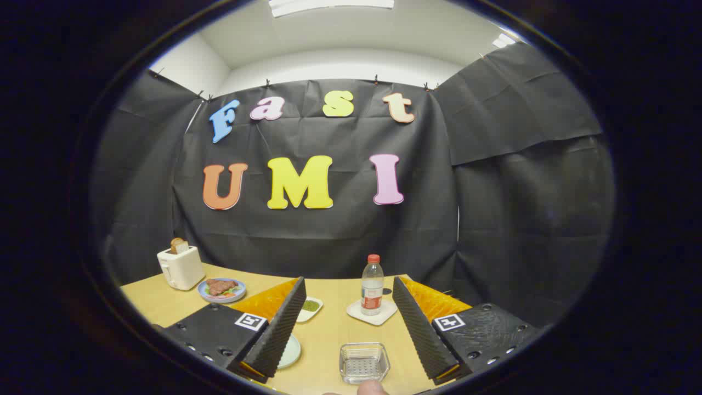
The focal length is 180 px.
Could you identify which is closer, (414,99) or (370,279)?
(370,279)

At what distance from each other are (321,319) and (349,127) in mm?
1062

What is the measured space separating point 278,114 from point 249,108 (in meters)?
0.26

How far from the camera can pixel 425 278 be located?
872 mm

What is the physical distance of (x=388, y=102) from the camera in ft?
3.28

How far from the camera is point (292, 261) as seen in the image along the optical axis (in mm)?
828

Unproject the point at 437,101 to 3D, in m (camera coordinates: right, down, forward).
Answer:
(0.623, -0.865, 1.024)

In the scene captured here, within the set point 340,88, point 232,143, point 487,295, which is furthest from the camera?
point 340,88

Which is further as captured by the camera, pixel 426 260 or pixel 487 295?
pixel 426 260

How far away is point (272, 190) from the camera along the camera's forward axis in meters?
0.86

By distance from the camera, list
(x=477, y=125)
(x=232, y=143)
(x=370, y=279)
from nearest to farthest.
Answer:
(x=370, y=279)
(x=477, y=125)
(x=232, y=143)

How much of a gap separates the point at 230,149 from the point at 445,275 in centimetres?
154.1

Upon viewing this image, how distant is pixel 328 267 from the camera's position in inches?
33.64

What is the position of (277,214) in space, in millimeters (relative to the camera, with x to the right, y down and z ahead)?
(-406, 80, 850)

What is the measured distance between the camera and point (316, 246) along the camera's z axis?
85.8cm

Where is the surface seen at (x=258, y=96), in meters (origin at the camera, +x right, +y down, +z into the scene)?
(-0.677, -0.838, 0.869)

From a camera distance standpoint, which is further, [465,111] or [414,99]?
[414,99]

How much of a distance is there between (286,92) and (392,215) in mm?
1143

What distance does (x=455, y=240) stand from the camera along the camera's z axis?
882 mm

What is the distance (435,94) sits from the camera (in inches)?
40.39

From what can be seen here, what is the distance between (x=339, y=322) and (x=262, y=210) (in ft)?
2.35

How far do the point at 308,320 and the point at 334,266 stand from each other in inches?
18.80

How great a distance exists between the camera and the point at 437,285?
0.85m
